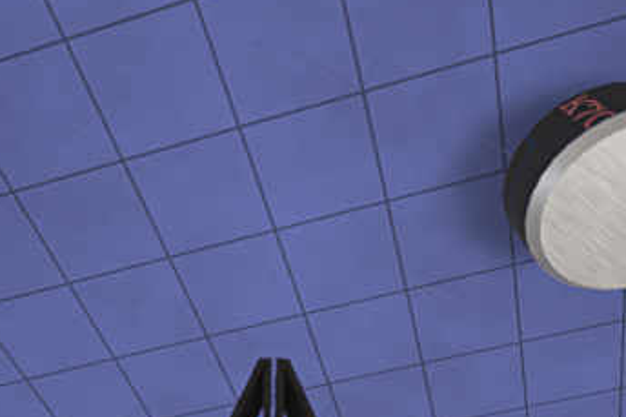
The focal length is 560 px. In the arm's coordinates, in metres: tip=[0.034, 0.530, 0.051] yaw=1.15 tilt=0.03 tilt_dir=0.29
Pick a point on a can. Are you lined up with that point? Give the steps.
Can: at (623, 184)
Spot straight below the gripper: (270, 154)
Gap right in the image ≈ 0.135 m
Gap up in the image ≈ 0.005 m, ignoring height (the point only appears below the landing spot because of the viewpoint)
Image right, in the arm's axes = (cos(yaw), sin(yaw)) = (cos(1.15), sin(1.15)) = (0.408, 0.913)
Image up, in the arm's axes = (-sin(yaw), cos(yaw)) = (-0.913, 0.408)
Move = gap right * image right + gap up * image up = 0.135 * (0.408, 0.913) + 0.005 * (-0.913, 0.408) = (0.051, 0.125) m
Goal = tip + move = (0.034, 0.530) + (0.051, 0.125) = (0.085, 0.655) m
Length of the move = sqrt(0.051^2 + 0.125^2) = 0.135 m
Lined up (within 0.02 m)? 0.135 >= 0.02, so no
